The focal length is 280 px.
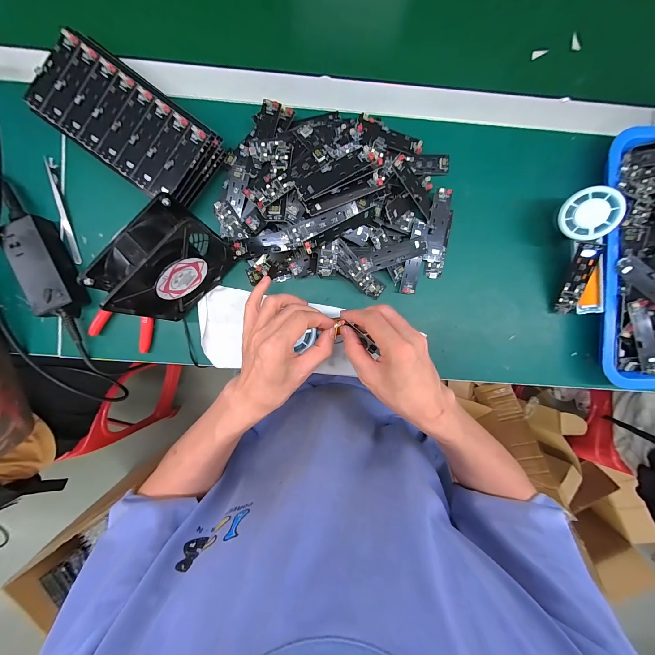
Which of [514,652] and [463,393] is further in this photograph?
[463,393]

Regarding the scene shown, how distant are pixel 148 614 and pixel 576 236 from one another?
0.557 meters

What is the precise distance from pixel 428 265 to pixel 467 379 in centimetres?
16.8

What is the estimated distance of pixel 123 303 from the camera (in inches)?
10.66

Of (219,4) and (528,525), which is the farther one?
(219,4)

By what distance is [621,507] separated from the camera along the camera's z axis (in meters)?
1.011

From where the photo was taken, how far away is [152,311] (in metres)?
0.319

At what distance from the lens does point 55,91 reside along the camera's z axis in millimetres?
314

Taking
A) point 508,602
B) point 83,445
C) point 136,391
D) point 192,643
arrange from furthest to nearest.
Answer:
point 136,391
point 83,445
point 508,602
point 192,643

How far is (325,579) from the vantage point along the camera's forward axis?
196 millimetres

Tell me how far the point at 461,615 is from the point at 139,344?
42.1 cm

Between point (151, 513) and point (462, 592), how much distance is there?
11.15 inches

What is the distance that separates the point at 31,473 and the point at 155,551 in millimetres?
578

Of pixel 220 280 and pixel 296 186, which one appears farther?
pixel 220 280

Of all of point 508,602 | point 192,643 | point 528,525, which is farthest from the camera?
point 528,525

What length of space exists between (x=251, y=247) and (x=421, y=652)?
376mm

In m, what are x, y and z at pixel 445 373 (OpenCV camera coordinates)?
(0.164, 0.064, 0.389)

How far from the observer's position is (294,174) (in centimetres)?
30.6

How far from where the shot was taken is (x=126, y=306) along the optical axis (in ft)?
0.903

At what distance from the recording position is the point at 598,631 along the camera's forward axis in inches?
7.71

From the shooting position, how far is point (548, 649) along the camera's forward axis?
186 millimetres

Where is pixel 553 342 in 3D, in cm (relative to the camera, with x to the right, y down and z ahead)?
(31.8, 2.1, 39.3)

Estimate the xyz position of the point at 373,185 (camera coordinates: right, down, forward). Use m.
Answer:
(0.052, -0.159, 0.312)
